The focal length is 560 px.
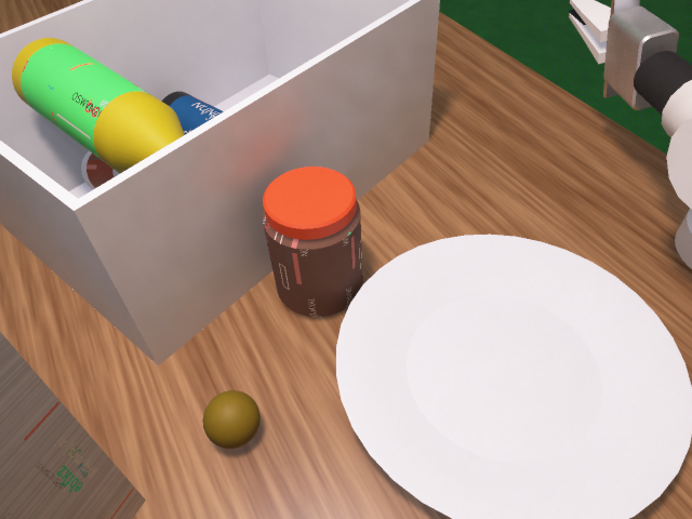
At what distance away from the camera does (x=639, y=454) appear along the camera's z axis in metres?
0.371

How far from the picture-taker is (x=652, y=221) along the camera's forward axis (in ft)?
1.766

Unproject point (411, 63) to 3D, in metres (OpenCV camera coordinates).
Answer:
(0.062, -0.187, 0.534)

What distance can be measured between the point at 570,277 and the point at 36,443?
1.324 feet

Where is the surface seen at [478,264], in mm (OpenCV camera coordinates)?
(117, 4, 493)

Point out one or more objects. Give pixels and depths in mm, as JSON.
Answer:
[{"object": "jar", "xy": [314, 240], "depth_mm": 409}, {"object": "ball", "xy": [231, 420], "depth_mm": 377}, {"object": "plate", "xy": [514, 382], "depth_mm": 424}, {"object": "bottle", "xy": [93, 103], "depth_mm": 428}]

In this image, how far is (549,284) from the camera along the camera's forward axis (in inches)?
18.79

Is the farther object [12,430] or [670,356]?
[670,356]

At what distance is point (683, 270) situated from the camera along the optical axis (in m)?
0.495

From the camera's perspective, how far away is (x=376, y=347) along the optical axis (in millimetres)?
440

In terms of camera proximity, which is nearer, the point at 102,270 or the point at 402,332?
the point at 102,270

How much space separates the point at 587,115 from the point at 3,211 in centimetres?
62.8

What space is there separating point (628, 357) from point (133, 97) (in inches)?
16.78

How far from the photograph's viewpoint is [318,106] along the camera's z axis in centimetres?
45.6

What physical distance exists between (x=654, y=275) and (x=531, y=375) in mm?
164

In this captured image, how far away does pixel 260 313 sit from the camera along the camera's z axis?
48.4 centimetres

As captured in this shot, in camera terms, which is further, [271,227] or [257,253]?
[257,253]

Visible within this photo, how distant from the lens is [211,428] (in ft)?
1.245
